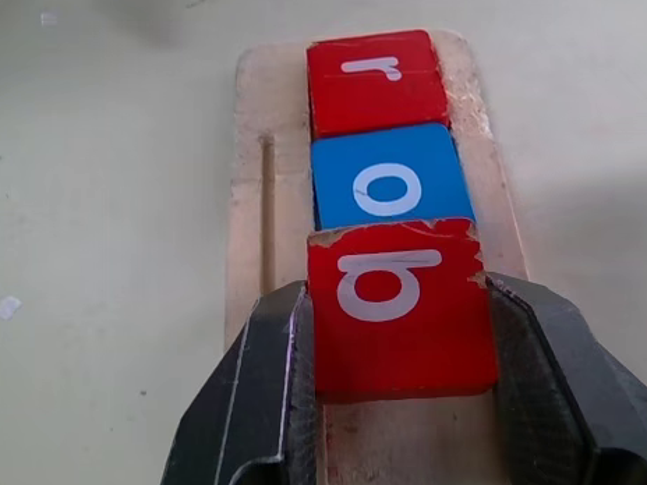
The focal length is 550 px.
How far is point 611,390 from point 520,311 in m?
0.019

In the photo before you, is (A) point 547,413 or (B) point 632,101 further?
(B) point 632,101

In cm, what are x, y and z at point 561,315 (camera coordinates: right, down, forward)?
(3.3, 1.0, 7.5)

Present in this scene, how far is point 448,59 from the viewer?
0.460 feet

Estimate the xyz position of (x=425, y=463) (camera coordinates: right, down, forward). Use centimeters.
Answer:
(1.8, 3.8, 9.2)

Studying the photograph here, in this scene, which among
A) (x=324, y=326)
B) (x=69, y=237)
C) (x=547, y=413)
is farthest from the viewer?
(x=69, y=237)

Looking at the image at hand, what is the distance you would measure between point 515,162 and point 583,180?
0.61 inches

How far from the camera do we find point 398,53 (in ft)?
0.442

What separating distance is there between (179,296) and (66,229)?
3.5 cm

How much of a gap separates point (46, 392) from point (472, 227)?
3.50 inches

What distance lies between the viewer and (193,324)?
0.113 m

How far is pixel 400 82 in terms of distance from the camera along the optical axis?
130 mm

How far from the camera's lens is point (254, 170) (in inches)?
5.09

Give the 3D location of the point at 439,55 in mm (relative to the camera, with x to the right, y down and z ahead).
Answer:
(30, -48, 141)

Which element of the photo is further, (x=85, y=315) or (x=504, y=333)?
(x=85, y=315)

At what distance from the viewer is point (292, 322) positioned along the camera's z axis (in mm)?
81

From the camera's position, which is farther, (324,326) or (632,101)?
(632,101)

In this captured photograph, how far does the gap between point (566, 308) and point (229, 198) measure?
0.258 ft

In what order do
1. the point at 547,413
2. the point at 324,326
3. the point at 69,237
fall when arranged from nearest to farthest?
the point at 547,413, the point at 324,326, the point at 69,237

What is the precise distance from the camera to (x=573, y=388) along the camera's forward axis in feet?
0.204

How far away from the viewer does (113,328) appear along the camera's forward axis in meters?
0.115

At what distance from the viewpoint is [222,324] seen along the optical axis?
113 mm
